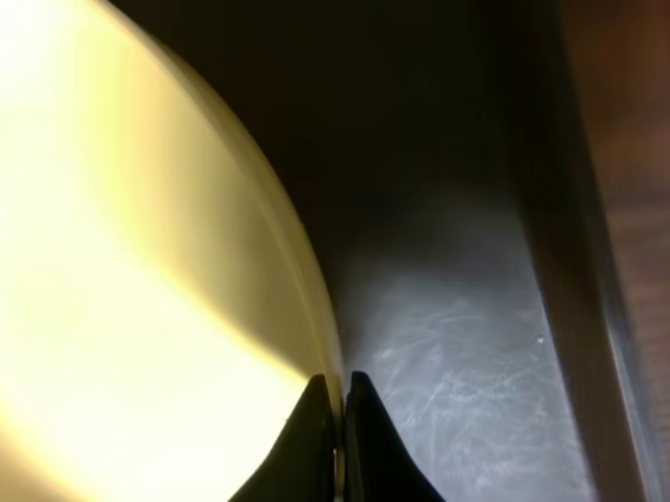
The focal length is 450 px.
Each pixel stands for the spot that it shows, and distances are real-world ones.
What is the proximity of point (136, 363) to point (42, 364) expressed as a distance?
42 mm

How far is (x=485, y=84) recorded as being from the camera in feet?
0.38

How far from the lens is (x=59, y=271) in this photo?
0.15 metres

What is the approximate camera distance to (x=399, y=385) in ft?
0.47

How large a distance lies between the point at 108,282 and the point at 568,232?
0.452 ft

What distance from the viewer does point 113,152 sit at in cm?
13.5

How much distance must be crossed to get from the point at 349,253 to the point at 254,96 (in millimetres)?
53

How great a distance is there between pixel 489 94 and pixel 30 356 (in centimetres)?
17.4

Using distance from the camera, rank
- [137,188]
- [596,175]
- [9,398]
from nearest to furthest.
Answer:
[596,175] → [137,188] → [9,398]

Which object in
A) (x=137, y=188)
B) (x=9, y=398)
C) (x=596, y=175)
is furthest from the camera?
(x=9, y=398)

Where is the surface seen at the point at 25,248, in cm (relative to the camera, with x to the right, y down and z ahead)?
(-10.4, -0.1, 15.1)

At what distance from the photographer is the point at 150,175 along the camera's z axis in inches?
5.31

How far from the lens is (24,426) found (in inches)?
6.48

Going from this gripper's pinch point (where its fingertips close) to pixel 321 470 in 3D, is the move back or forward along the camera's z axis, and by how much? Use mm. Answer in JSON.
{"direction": "back", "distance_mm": 32}

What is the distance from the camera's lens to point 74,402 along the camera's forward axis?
0.520ft

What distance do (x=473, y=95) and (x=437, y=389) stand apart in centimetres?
8.6

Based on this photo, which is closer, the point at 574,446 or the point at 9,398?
the point at 574,446

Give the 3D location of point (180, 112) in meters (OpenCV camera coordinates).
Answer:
(-0.045, -0.041, 0.132)

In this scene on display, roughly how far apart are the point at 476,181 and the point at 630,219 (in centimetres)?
3.9

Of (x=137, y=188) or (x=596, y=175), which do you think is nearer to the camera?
(x=596, y=175)

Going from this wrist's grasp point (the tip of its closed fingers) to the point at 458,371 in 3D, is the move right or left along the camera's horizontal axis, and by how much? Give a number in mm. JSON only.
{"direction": "right", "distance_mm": 38}

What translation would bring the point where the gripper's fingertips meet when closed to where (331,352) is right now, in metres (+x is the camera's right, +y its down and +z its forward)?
(-0.001, -0.004, 0.042)

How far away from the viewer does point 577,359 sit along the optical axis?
0.13 metres

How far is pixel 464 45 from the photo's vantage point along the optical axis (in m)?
0.12

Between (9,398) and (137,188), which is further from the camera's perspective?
(9,398)

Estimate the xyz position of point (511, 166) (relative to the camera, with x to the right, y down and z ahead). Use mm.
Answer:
(46, -22, 119)

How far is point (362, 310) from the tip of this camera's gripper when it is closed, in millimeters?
48
